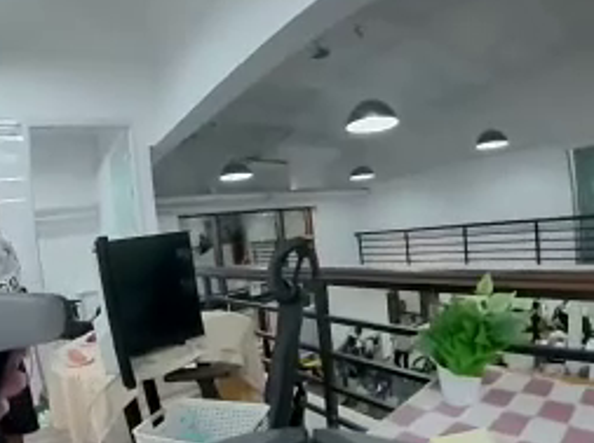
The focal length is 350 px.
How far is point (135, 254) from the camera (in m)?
1.30
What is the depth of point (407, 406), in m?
0.77
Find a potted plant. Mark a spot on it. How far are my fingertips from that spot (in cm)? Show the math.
Where the fingertips would meet: pixel (286, 428), depth ≈ 10.7 cm
Potted plant: pixel (477, 326), depth ≈ 63.8 cm
Ahead = object depth - fingertip depth = 63.8 - 10.7 = 53.1 cm
Right of the fingertips ≈ 33.2 cm
Down from the fingertips ≈ 7.2 cm
Distance = √(ahead² + right² + down²) = √(53.1² + 33.2² + 7.2²) = 63.0 cm
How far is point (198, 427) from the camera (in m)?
1.12
